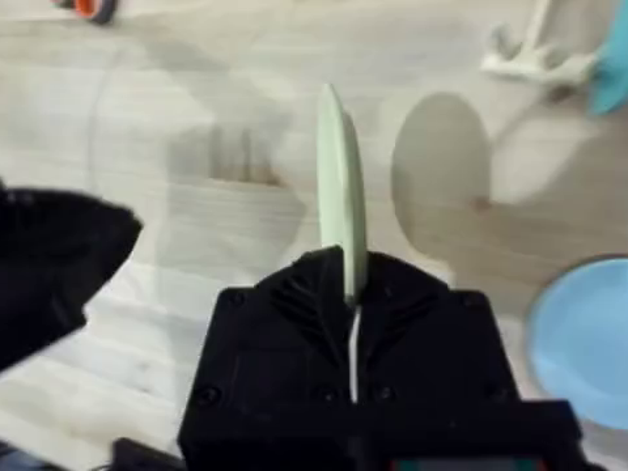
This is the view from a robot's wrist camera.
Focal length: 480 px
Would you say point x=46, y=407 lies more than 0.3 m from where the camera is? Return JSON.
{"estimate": true}
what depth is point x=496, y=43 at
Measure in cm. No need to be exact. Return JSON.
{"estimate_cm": 30}
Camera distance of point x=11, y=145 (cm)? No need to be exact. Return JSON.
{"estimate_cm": 55}
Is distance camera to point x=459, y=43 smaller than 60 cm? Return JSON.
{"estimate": true}
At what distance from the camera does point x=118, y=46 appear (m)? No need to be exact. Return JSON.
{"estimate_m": 0.46}
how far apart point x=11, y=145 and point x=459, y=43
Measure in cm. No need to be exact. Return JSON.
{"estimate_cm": 49}
